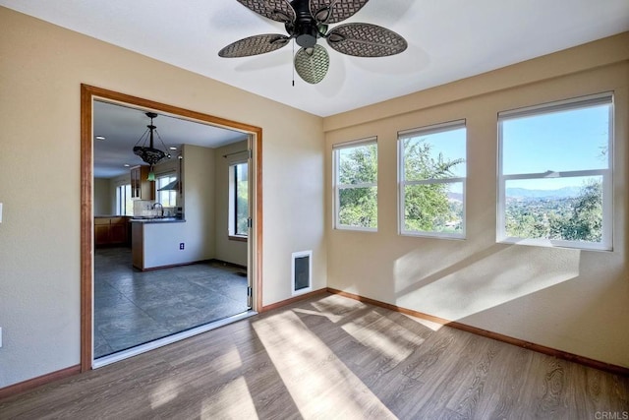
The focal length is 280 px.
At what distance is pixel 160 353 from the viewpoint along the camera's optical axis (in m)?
2.39

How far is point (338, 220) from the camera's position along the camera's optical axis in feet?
13.4

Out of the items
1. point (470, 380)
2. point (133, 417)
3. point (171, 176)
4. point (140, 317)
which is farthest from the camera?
point (171, 176)

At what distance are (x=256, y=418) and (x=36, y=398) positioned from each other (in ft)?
4.80

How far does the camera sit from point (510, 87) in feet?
8.33

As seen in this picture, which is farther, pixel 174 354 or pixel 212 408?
pixel 174 354

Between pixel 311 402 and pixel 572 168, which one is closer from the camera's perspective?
pixel 311 402

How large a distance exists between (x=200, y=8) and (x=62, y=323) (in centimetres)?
240

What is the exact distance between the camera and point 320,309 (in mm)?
3406

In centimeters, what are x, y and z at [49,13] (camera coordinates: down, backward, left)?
(-132, -188, 178)

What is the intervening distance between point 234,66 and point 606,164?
3.20m

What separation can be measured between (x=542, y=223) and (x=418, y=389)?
1796mm

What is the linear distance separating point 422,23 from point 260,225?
2433 mm

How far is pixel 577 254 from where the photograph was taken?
7.45ft

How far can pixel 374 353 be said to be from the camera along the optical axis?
7.83 ft

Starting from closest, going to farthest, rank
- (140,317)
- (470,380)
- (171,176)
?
(470,380) → (140,317) → (171,176)

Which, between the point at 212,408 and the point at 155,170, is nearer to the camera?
the point at 212,408

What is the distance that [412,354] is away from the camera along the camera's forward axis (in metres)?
2.38

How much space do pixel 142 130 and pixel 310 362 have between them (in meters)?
4.79

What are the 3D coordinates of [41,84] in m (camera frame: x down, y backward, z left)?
(-0.88, -1.95, 1.90)

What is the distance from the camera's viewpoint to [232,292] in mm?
4090

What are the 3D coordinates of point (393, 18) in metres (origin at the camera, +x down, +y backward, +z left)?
(-1.31, -1.92, -0.54)

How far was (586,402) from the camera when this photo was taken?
71.0 inches
